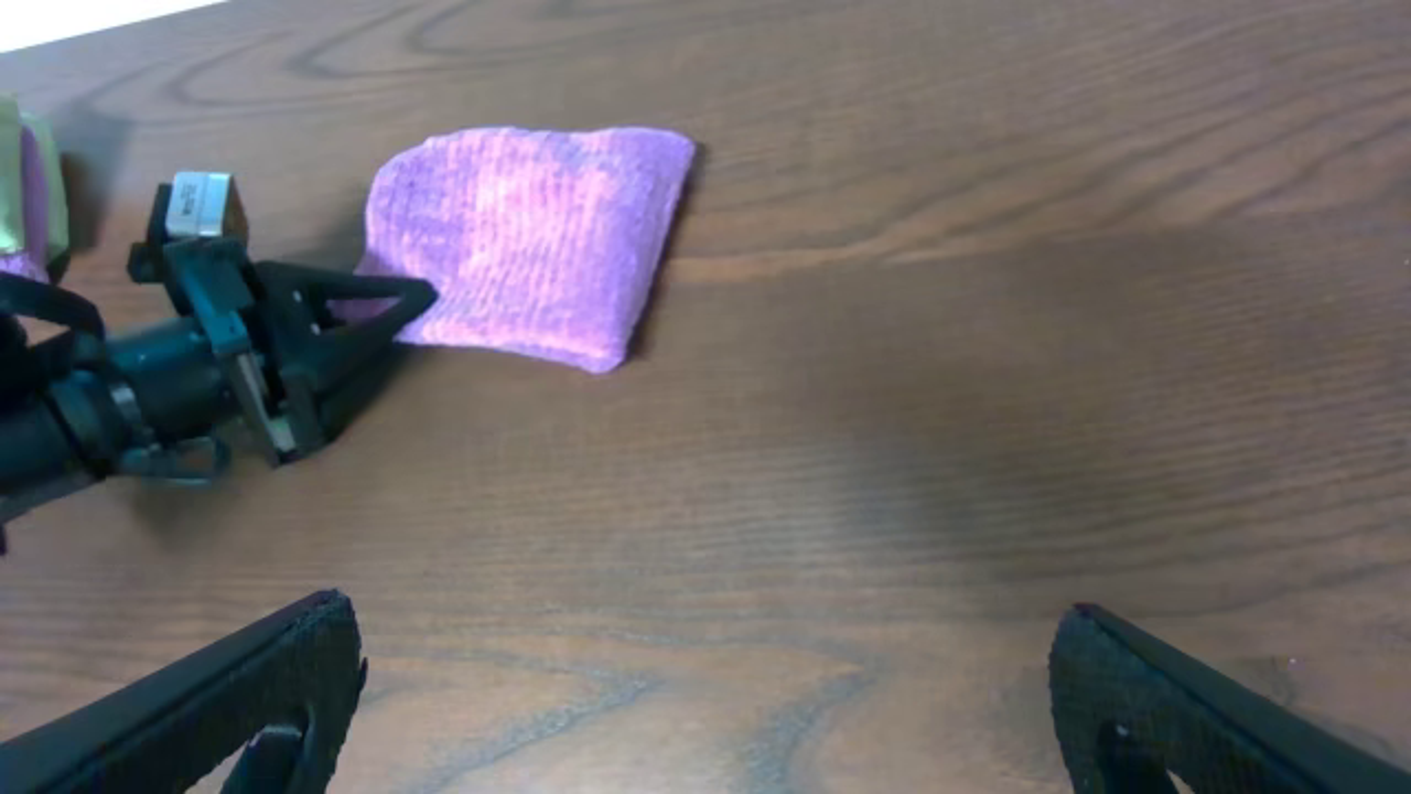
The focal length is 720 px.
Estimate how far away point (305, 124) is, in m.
0.48
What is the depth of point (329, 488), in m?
0.35
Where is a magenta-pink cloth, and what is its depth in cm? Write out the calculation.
Position in the image: (516, 212)
Opposite edges: (366, 208), (660, 256)
Size in pixels = sqrt((660 - 366)^2 + (256 - 208)^2) = 298 px
Real size ≈ 15.5 cm
Distance from the camera = focal length * real size / size in pixels = 720 * 15.5 / 298 = 37.4 cm
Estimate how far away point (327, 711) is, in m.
0.09
